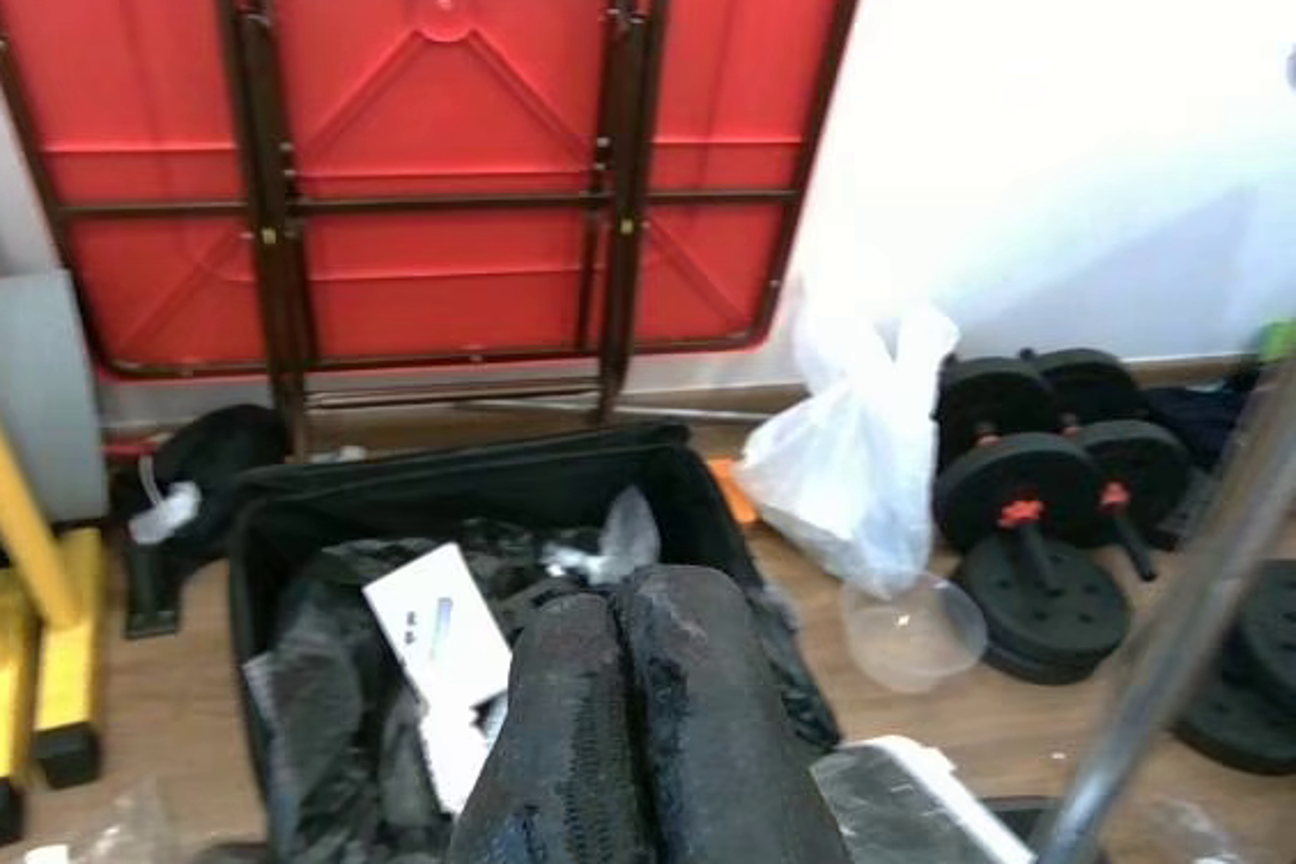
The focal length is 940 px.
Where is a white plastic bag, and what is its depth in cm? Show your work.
Location: (839, 469)
Opposite edges: (826, 568), (858, 313)
Apparent span = √((858 - 826)² + (568 - 313)²) = 257 px
Physical span ≈ 33.5 cm
Depth = focal length × physical span / apparent span = 940 × 33.5 / 257 = 122.5 cm
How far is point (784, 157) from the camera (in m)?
1.102
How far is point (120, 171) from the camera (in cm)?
96.3
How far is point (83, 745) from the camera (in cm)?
94.7
